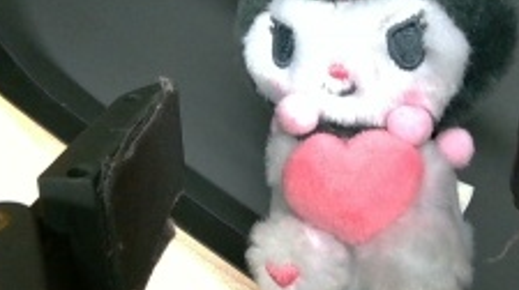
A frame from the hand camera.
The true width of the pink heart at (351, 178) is 2.8 centimeters.
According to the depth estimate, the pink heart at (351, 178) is 11.0 centimeters from the camera.
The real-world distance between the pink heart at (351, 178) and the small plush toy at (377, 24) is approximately 3.7 centimeters.
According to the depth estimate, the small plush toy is 11.8 centimeters from the camera.
